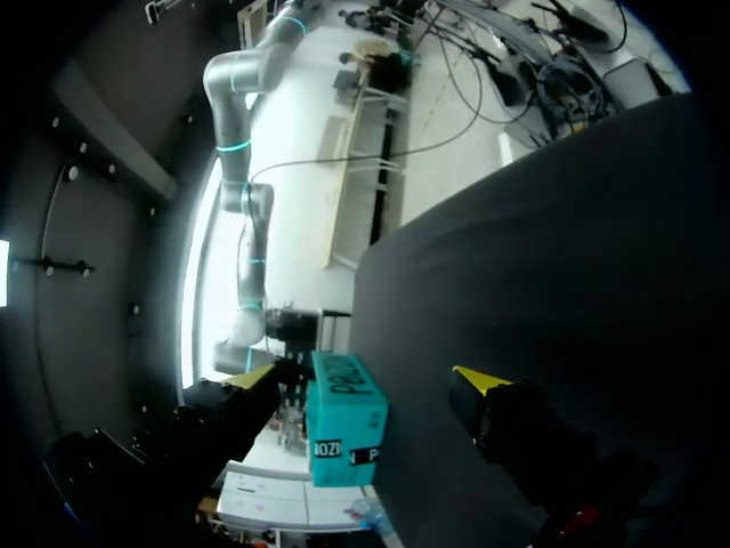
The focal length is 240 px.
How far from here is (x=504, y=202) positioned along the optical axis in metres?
0.26

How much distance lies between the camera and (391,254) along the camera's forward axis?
65.0 cm

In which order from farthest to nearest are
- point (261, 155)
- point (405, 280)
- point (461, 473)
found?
1. point (261, 155)
2. point (405, 280)
3. point (461, 473)

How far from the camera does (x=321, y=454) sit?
1.468ft

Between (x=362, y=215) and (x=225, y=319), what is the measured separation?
2.42 m

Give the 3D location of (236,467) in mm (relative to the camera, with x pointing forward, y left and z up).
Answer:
(2291, 1853, -2686)

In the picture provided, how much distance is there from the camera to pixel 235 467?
228.2 cm

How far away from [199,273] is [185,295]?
0.51 metres

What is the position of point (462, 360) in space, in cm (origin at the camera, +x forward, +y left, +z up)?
(30.1, -13.3, -11.0)

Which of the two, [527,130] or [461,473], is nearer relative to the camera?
[461,473]

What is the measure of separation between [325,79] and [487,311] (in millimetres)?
4895

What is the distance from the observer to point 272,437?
2.87 metres

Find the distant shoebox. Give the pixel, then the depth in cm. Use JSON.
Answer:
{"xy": [348, 424], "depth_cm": 46.9}

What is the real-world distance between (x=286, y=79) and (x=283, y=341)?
447.1 cm

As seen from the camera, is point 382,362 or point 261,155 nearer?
point 382,362

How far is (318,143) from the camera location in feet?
10.65

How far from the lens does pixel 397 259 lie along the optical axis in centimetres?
59.9

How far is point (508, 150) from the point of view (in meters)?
1.08
